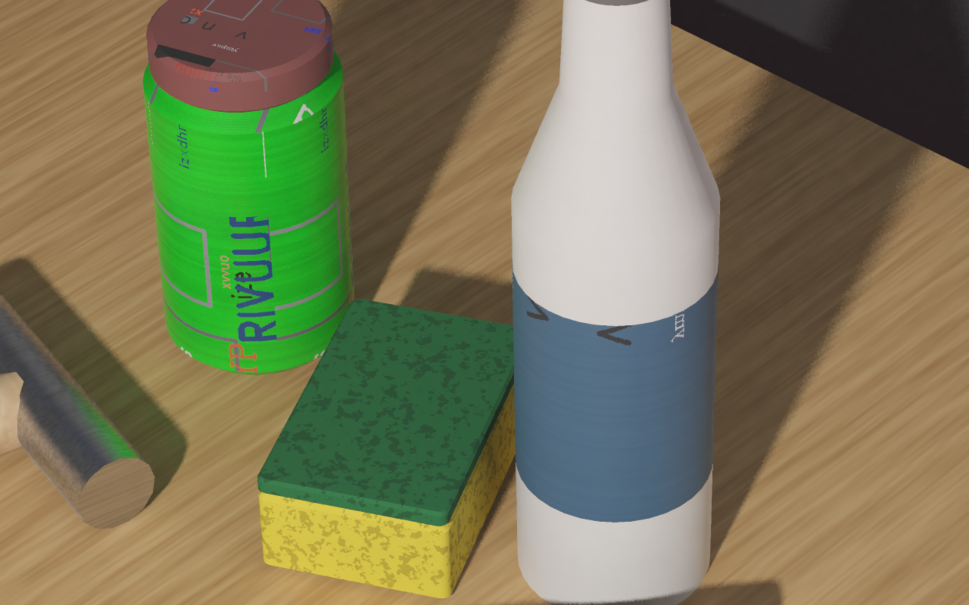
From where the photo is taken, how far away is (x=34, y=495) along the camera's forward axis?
1.130 meters

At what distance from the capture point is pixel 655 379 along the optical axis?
40.29 inches

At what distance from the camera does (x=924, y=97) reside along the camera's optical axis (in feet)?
4.446

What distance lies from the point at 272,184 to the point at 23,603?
0.153 meters

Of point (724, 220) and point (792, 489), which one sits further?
point (724, 220)

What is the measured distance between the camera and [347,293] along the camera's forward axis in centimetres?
117.4

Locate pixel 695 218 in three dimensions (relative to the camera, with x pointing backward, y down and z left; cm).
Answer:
(-100.1, -2.4, -6.0)

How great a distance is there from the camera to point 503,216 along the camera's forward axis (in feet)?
4.075

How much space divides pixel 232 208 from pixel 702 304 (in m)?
0.180

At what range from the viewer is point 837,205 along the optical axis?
1.244 m

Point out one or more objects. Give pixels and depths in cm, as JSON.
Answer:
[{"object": "sponge", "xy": [393, 450], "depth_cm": 108.8}]

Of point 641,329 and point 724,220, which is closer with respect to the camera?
point 641,329

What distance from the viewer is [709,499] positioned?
3.541ft

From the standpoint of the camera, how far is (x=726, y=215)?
48.83 inches

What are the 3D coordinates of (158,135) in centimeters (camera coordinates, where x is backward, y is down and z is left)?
(-112.5, -5.3, 10.3)

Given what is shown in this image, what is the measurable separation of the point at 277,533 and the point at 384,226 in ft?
0.592

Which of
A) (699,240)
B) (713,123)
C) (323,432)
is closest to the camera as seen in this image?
(699,240)

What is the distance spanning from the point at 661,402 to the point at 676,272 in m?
0.046
